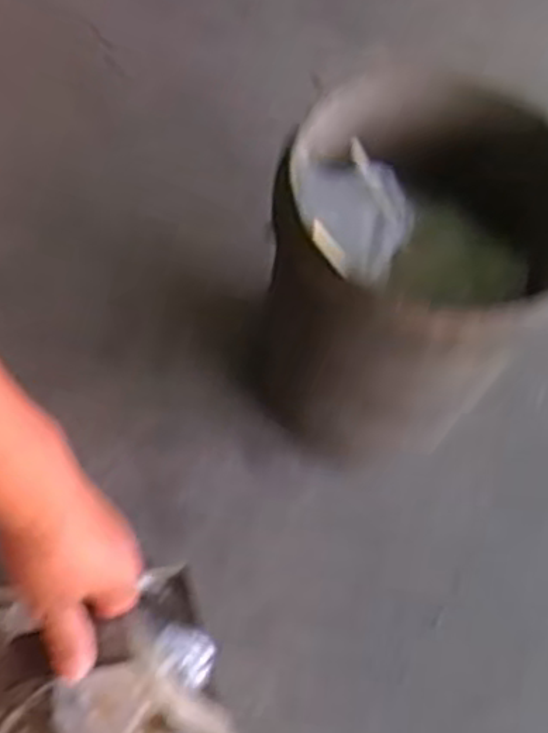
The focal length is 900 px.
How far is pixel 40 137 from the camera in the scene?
1393 millimetres

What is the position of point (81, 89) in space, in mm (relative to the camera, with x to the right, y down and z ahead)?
(-309, -442, 1427)

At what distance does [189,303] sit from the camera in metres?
1.26

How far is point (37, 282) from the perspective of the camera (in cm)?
125.8

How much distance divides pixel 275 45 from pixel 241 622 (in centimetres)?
92.6

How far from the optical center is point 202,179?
1365mm

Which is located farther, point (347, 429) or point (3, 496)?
point (347, 429)

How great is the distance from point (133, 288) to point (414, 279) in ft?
1.49

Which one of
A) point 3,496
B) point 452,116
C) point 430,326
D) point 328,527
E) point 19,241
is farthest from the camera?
point 19,241

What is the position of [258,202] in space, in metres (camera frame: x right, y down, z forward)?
(-0.025, -0.243, 1.339)

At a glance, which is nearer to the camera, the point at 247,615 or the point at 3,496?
the point at 3,496

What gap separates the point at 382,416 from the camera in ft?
3.31

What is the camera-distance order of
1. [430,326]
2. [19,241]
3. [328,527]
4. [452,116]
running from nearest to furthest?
[430,326]
[452,116]
[328,527]
[19,241]

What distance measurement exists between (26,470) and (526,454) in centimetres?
82.3

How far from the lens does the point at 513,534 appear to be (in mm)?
1062

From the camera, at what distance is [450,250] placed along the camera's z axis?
995 millimetres

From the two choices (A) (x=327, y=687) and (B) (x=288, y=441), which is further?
(B) (x=288, y=441)

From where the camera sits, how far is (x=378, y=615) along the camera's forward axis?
3.299 feet

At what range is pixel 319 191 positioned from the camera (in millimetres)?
956

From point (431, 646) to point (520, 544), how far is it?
0.537 feet

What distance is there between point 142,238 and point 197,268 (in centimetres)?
10.2

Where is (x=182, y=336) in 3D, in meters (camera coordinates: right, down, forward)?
(-0.127, -0.042, 1.229)

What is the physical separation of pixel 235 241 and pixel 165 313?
0.519 feet
